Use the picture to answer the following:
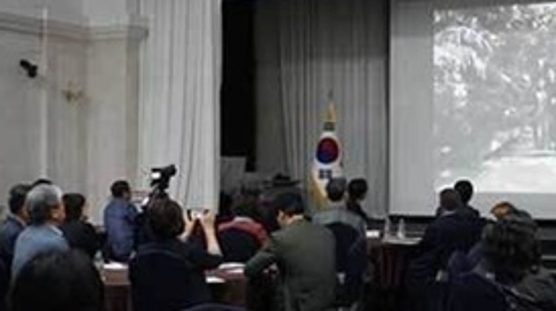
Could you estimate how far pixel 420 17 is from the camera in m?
10.3

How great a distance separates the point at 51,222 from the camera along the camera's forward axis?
527 cm

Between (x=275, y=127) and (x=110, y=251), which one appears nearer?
(x=110, y=251)

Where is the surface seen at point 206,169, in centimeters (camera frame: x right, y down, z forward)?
(-75, 16, 1032)

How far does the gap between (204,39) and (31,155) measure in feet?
7.17

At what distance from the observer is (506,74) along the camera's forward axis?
9.75 meters

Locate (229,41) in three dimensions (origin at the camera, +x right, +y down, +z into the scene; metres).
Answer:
(-0.58, -1.39, 11.65)

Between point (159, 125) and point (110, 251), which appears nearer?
point (110, 251)

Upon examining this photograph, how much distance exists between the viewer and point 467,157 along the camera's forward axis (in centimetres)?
1004

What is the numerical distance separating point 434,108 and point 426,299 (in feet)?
11.0

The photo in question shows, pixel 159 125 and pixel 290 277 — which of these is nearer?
pixel 290 277

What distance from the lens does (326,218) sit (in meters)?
7.05

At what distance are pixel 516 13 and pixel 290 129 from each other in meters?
3.39

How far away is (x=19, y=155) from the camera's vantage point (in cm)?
1017

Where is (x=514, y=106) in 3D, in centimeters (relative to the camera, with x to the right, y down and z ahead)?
(249, -52, 972)

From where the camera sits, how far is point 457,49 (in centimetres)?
1006

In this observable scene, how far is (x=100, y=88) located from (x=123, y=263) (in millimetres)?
4521

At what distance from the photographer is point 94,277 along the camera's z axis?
2164 mm

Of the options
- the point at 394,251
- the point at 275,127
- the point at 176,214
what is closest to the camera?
the point at 176,214

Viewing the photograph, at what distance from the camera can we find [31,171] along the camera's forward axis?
1033 cm

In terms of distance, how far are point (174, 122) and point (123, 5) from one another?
1468mm

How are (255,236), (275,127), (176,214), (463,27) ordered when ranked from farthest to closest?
1. (275,127)
2. (463,27)
3. (255,236)
4. (176,214)

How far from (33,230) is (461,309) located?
8.24 ft
